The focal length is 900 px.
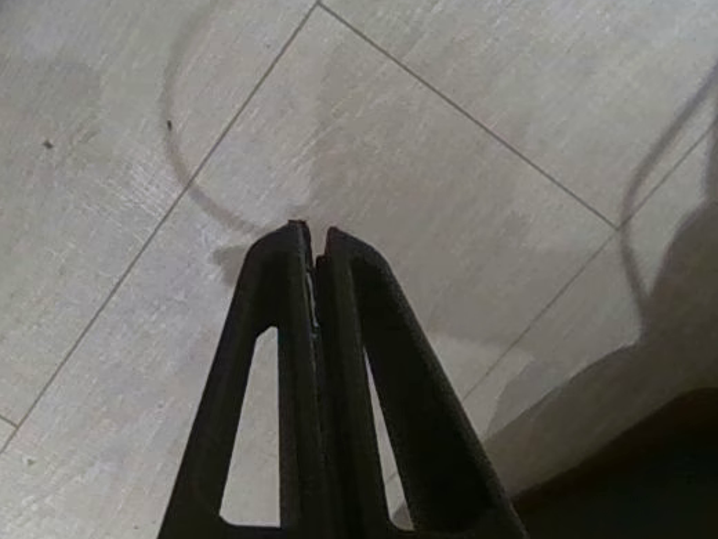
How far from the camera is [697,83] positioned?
0.453 metres

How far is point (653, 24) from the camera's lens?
441mm

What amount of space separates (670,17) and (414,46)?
11.7 cm

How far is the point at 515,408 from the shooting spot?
50.7 cm

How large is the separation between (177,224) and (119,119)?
0.060m

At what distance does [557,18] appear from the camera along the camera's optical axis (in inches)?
17.09

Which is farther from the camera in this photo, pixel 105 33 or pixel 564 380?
pixel 564 380

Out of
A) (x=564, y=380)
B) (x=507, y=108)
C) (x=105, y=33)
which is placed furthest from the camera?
(x=564, y=380)

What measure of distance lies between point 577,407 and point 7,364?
12.25 inches

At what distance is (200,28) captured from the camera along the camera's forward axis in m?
0.416

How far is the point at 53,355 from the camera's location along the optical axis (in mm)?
465

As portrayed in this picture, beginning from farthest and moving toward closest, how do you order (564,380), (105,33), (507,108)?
1. (564,380)
2. (507,108)
3. (105,33)

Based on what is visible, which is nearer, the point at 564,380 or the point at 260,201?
the point at 260,201

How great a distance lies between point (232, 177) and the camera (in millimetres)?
443

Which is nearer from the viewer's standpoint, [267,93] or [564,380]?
[267,93]

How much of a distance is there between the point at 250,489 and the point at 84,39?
0.862 ft

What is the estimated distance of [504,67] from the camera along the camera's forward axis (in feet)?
1.441

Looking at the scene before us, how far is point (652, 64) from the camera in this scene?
17.60 inches

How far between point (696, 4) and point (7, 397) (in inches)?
15.55

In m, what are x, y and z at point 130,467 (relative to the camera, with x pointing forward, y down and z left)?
(0.495, 0.112, 0.130)

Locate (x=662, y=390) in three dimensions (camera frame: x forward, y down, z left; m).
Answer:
(0.512, 0.066, -0.161)

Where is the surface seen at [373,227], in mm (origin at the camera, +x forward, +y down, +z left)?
(462, -21, -5)

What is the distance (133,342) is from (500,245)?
0.197 m
